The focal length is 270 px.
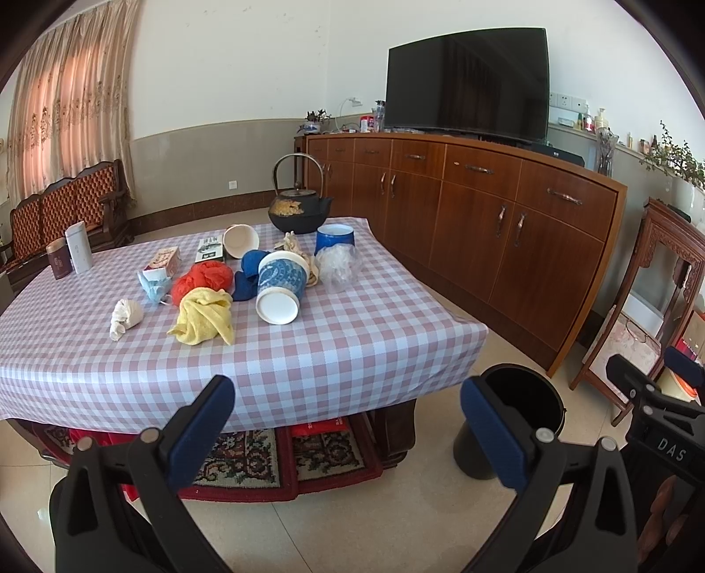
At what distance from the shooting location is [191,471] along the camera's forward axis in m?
0.064

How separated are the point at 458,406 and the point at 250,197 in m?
2.686

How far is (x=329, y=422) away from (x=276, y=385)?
344 millimetres

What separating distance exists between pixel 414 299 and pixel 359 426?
0.358 meters

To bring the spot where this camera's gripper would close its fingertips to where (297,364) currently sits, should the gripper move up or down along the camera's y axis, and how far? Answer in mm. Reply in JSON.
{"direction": "down", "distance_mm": 36}

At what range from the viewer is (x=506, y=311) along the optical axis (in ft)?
3.185

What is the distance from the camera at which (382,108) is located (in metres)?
1.620

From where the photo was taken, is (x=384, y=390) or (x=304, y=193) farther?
(x=304, y=193)

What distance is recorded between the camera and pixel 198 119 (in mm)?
1878

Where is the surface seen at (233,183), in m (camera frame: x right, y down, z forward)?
(-1.138, -1.204, 2.408)

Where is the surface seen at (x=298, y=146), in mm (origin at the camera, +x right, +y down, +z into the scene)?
(-464, -1545, 2360)

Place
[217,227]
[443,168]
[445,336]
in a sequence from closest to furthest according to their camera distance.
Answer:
1. [445,336]
2. [443,168]
3. [217,227]

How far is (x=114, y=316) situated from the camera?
0.917ft

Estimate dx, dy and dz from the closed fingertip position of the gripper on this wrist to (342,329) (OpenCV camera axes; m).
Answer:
(-0.003, 0.000, 0.198)

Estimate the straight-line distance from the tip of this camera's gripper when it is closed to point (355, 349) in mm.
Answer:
178

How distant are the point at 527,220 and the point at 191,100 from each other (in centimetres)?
285.1

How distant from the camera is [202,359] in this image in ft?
0.891

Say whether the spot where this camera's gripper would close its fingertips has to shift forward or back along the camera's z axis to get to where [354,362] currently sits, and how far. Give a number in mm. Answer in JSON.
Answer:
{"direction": "forward", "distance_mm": 175}

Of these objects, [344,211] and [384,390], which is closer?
[384,390]

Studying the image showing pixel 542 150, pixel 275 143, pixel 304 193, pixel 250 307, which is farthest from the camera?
pixel 275 143

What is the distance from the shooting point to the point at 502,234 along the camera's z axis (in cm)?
90.0

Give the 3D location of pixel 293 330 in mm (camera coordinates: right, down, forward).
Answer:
(-63, 36, 326)

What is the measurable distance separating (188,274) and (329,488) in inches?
19.00

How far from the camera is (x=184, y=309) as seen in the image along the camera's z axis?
0.295 meters

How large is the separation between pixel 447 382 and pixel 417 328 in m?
0.138

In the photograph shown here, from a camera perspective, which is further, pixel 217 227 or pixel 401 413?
pixel 217 227

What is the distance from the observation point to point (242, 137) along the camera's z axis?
219.8 centimetres
